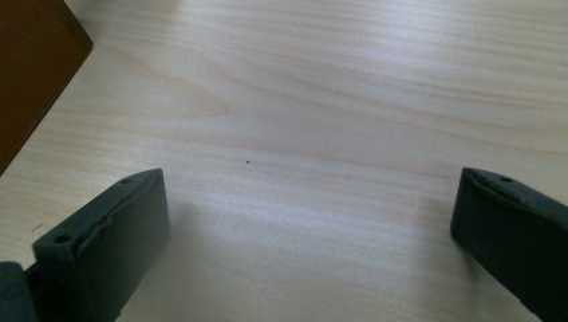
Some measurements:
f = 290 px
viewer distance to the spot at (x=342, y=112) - 0.120 metres.
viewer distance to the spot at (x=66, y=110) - 0.121 metres.
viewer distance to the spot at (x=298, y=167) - 0.109 metres.
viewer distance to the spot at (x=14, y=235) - 0.100 metres.
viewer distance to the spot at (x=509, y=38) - 0.137 metres.
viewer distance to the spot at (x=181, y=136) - 0.115 metres.
